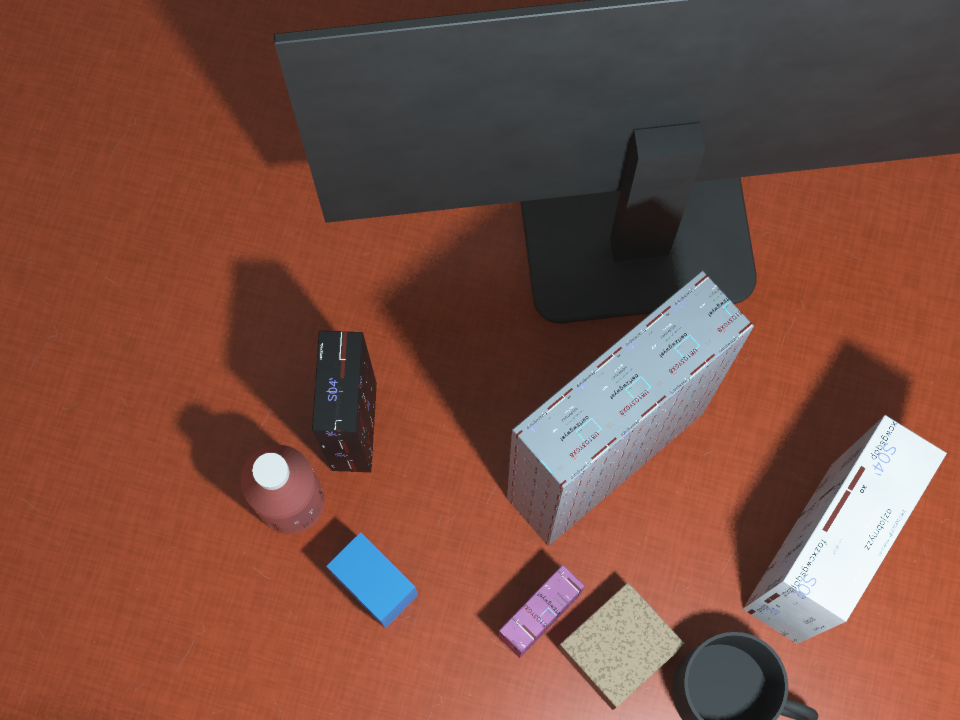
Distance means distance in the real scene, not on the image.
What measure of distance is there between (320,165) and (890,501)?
54.1 centimetres

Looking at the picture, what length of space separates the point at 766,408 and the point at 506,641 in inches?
13.36

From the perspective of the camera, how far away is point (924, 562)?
5.006 ft

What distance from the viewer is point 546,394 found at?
1.57 meters

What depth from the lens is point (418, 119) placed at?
1268mm

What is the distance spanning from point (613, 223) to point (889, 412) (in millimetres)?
322

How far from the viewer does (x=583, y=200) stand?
1.61 m

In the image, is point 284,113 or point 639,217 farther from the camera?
point 284,113

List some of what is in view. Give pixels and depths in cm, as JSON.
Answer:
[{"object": "mug", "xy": [734, 682], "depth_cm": 149.4}]

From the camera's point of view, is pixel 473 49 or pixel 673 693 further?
pixel 673 693

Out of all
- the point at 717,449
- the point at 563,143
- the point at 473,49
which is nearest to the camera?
the point at 473,49

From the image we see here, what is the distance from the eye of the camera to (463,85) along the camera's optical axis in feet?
3.99

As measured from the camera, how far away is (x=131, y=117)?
5.389ft

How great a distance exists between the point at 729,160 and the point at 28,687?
799 mm

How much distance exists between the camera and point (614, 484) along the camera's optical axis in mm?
1500

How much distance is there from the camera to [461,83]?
1213 mm

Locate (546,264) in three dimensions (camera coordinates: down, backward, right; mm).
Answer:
(-93, -1591, 65)

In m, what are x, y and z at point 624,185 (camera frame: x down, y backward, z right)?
(-0.155, -1.441, 0.128)
